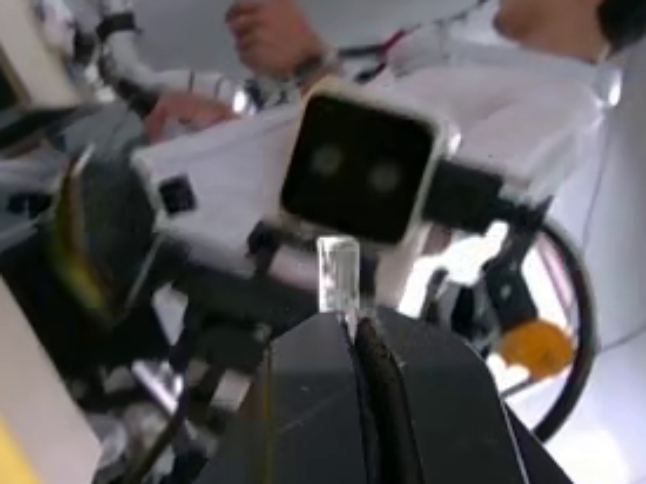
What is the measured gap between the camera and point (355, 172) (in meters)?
0.272

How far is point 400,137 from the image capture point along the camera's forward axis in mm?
271

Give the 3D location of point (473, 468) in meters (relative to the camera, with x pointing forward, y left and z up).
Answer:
(0.068, -0.011, -0.017)

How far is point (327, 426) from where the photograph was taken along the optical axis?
0.232 feet

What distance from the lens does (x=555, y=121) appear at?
3.587ft

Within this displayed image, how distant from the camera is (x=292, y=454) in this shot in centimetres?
6.8

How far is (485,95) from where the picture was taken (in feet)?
3.732

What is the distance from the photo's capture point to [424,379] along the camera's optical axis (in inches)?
2.99

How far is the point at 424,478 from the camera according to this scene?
0.067 metres

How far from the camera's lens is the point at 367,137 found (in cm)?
27.1
